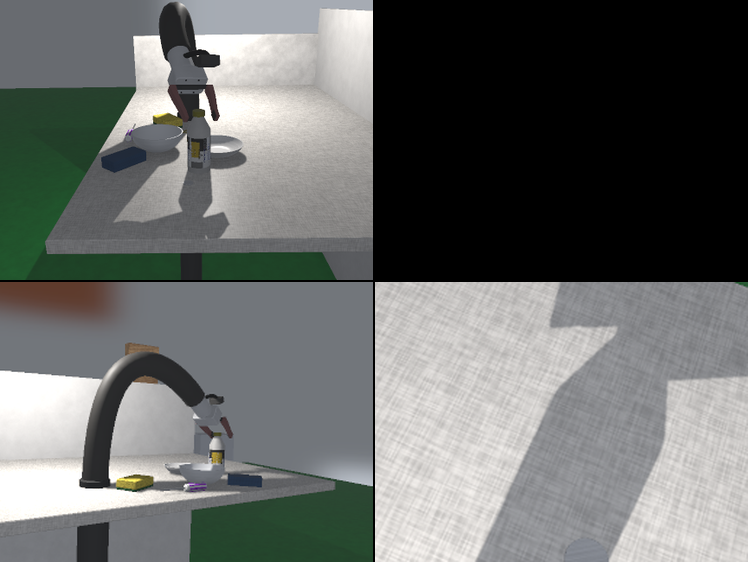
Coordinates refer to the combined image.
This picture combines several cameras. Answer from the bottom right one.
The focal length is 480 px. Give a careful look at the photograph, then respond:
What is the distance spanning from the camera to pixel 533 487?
274mm

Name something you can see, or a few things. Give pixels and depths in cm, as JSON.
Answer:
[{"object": "coin", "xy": [586, 561], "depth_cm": 26.0}]

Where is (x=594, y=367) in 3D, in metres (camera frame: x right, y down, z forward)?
(0.020, -0.034, 0.319)

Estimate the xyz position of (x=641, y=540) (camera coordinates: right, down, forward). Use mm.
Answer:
(45, 67, 274)

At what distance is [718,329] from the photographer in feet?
1.16

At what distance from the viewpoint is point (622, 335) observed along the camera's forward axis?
334 millimetres

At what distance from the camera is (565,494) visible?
0.907ft

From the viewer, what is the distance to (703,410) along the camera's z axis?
0.32 metres

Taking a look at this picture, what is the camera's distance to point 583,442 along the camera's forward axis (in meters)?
0.29

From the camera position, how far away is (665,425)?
12.24 inches

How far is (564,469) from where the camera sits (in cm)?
28.3
